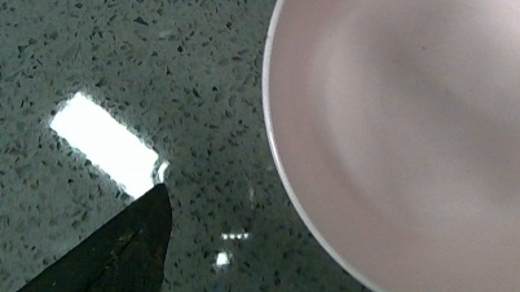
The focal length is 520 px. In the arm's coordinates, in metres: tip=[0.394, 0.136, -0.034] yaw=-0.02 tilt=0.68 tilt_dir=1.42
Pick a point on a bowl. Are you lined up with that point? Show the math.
Bowl: at (489, 51)
Going straight down, the gripper lands at: (333, 183)
Gap right in the picture ≈ 0.053 m
Gap up in the picture ≈ 0.044 m
Picture right, in the arm's axes = (cos(yaw), sin(yaw)) = (cos(-0.02), sin(-0.02)) = (1.000, -0.020)
Picture up, in the arm's axes = (-sin(yaw), cos(yaw)) = (0.020, 1.000)
Move = gap right × picture right + gap up × picture up = 0.053 × (1.000, -0.020) + 0.044 × (0.020, 1.000) = (0.054, 0.043) m
New position = tip + move = (0.394, 0.136) + (0.054, 0.043) = (0.448, 0.179) m
Length of the move = √(0.054² + 0.043²) = 0.069 m
Lined up (within 0.02 m)? 0.069 ≥ 0.02, so no
